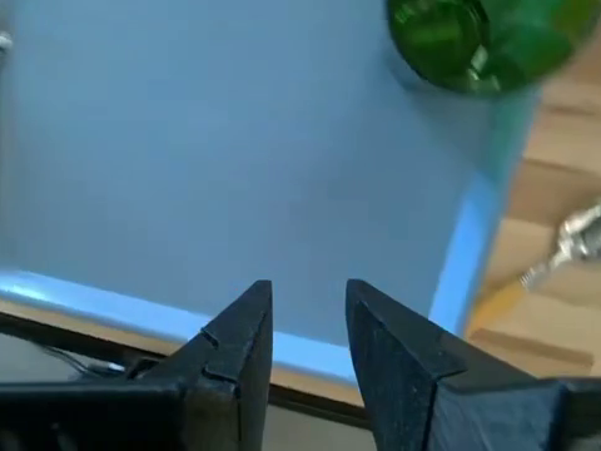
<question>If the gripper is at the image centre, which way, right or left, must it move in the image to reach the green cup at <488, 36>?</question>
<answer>right</answer>
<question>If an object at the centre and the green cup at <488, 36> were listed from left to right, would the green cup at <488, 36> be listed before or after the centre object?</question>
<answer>after</answer>
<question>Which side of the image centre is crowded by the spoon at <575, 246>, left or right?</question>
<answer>right</answer>
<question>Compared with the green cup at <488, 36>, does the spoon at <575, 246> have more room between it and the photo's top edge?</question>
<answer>yes</answer>
